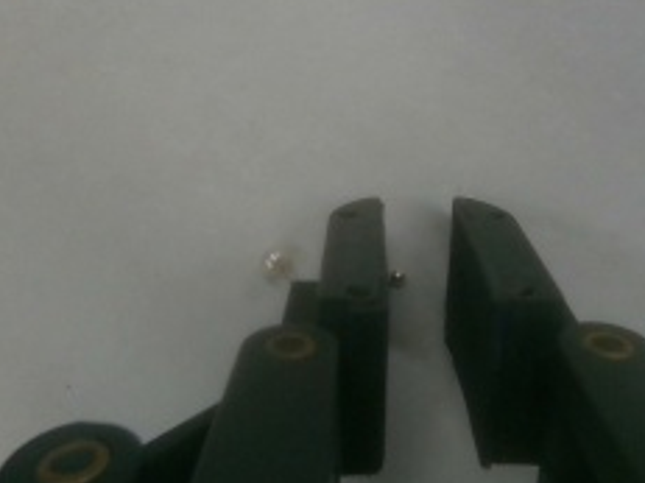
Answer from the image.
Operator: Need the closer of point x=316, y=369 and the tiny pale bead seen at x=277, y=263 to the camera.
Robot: Closer: point x=316, y=369
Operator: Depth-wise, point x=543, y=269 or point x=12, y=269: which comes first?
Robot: Going with point x=543, y=269.
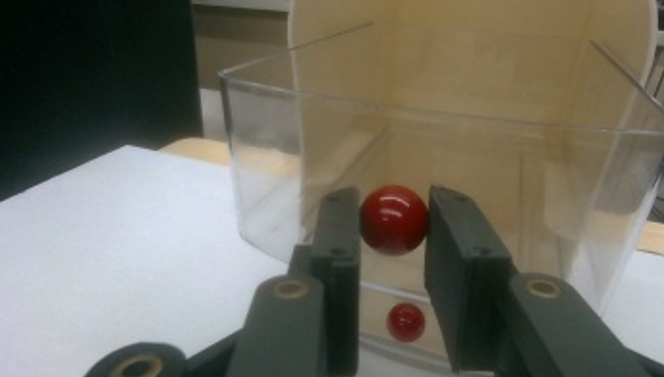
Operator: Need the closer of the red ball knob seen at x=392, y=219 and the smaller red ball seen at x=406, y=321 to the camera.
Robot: Closer: the red ball knob
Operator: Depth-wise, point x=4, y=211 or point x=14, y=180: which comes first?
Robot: Going with point x=4, y=211.
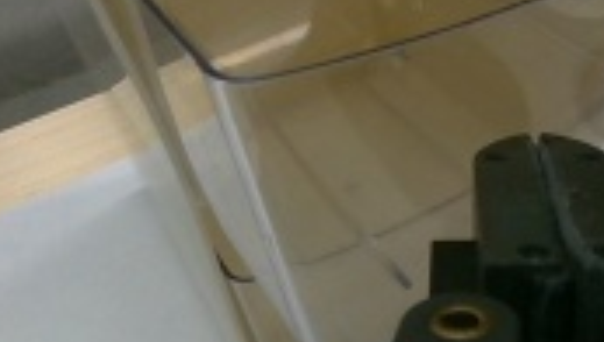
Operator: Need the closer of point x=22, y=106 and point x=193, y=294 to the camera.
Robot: Closer: point x=193, y=294
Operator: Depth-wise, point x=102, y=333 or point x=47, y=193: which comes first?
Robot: Going with point x=102, y=333.
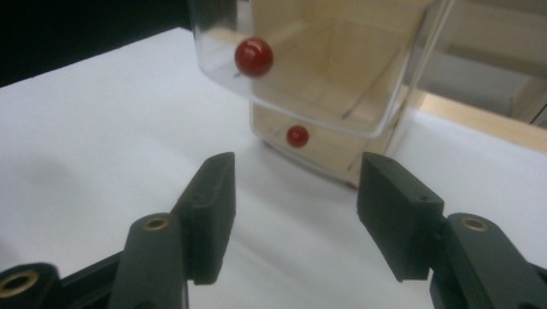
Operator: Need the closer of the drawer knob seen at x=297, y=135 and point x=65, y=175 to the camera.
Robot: Closer: the drawer knob seen at x=297, y=135
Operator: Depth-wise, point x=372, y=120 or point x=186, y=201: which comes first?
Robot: Going with point x=186, y=201.
